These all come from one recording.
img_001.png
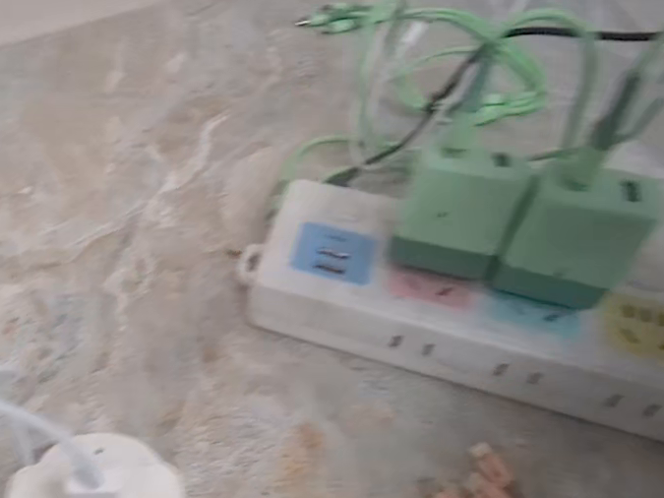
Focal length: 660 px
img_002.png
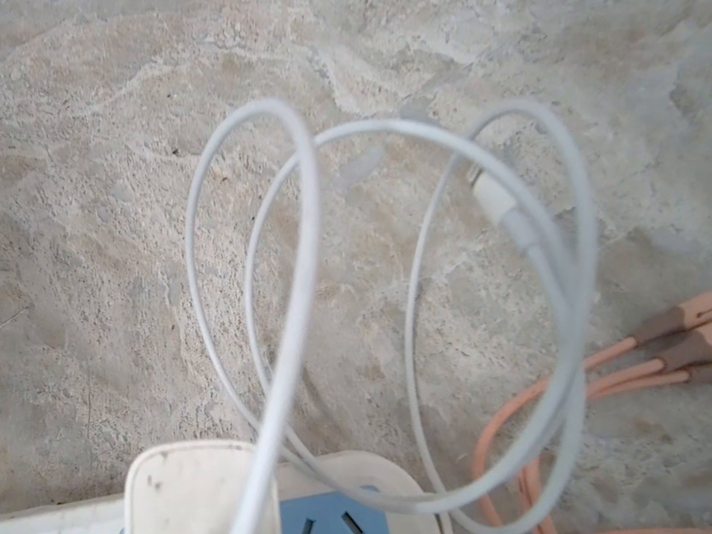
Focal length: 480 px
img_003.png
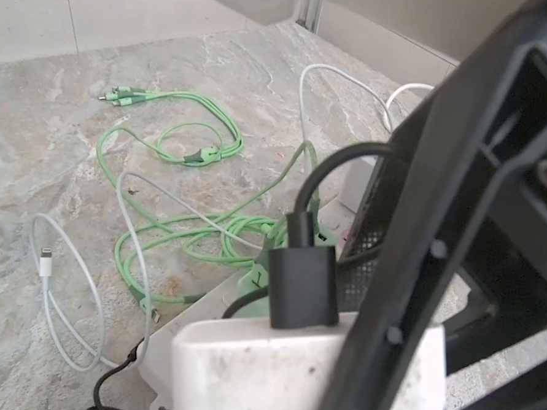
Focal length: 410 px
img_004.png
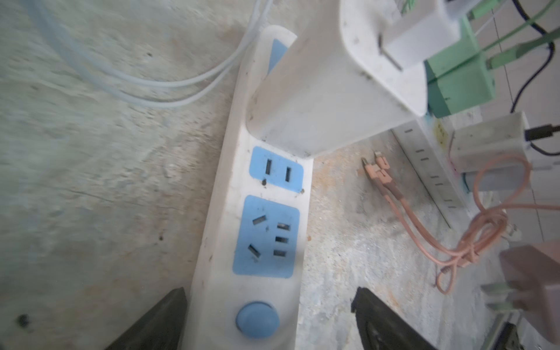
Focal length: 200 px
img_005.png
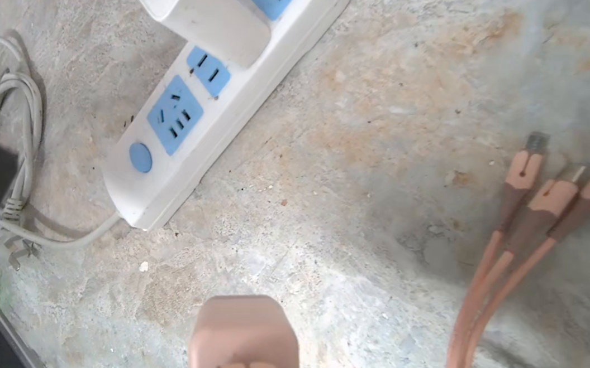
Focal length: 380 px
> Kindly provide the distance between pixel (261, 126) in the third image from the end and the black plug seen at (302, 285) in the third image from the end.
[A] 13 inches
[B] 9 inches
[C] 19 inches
C
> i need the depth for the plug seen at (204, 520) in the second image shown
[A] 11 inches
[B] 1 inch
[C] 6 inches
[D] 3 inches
D
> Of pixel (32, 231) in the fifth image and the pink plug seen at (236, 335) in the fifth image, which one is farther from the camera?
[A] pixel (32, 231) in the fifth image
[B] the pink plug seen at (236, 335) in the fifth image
A
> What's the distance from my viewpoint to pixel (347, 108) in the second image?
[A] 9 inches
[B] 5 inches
A
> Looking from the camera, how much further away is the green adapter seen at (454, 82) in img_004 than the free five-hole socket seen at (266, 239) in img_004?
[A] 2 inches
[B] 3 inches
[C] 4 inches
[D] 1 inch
C
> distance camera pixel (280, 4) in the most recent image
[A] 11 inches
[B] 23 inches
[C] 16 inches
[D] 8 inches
D
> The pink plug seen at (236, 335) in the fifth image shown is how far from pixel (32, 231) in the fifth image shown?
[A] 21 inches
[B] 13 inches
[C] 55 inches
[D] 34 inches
B
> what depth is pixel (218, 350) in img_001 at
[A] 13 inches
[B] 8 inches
A
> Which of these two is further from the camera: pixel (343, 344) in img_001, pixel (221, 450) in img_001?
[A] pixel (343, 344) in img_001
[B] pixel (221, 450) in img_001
A
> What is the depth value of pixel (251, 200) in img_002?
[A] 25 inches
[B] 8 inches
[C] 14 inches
B
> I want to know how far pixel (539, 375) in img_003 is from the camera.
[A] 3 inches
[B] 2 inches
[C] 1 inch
A
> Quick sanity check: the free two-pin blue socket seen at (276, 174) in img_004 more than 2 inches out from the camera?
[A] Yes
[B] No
A
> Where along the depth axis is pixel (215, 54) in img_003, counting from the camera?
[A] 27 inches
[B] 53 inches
A
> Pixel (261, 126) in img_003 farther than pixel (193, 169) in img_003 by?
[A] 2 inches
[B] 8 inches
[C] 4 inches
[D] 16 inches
C
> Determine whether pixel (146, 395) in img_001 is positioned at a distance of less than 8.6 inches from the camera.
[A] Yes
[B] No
B
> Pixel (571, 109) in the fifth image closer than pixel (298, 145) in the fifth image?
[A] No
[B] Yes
B
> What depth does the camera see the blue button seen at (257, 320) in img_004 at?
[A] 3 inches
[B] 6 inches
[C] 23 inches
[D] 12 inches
A
